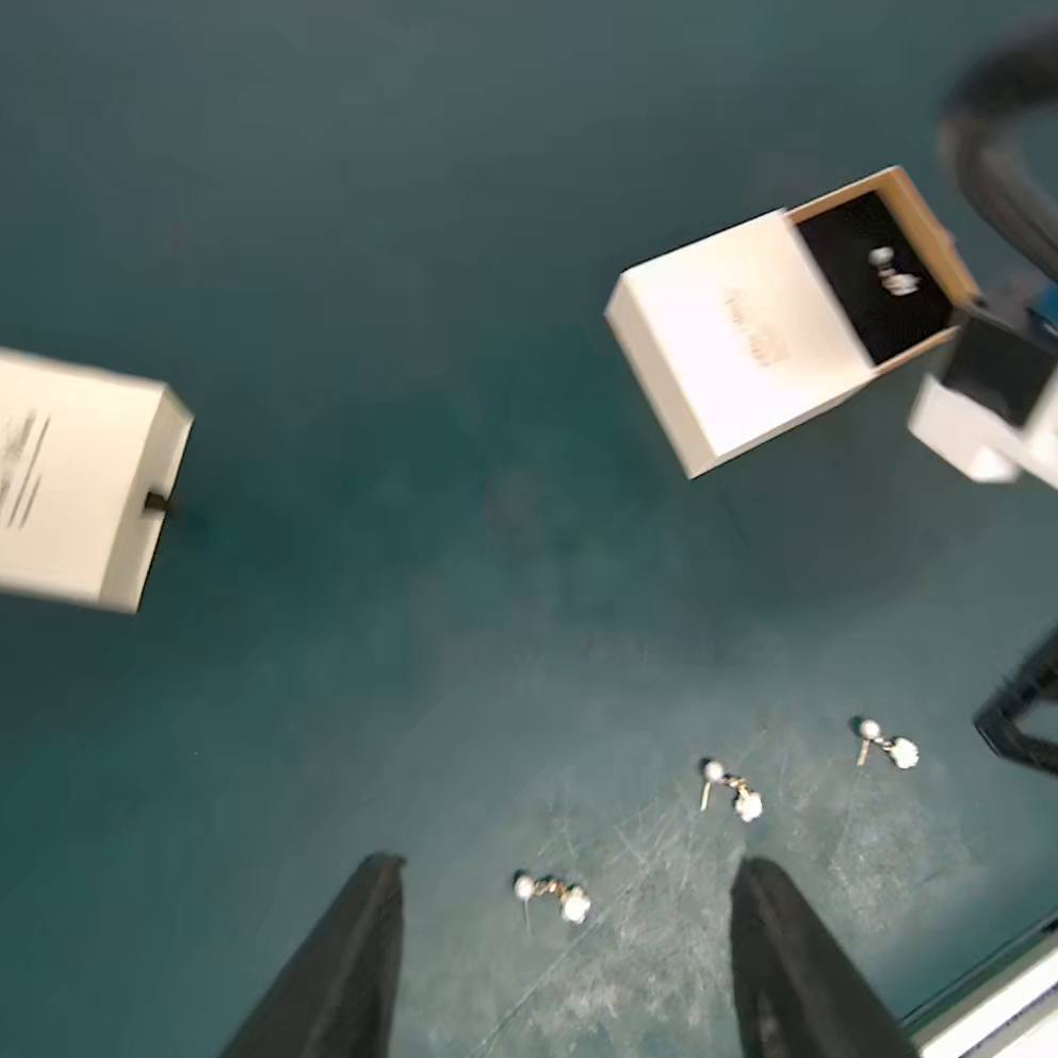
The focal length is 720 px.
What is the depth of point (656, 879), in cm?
29.9
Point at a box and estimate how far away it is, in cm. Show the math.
Pixel: (43, 445)
Opposite edges: (5, 589), (55, 361)
Span in pixels = √((55 − 5)² + (589 − 361)²) = 233 px
Real span ≈ 8.3 cm
Depth = focal length × real span / span in pixels = 720 × 8.3 / 233 = 25.6 cm
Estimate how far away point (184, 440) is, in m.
0.31
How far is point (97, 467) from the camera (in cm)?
27.0
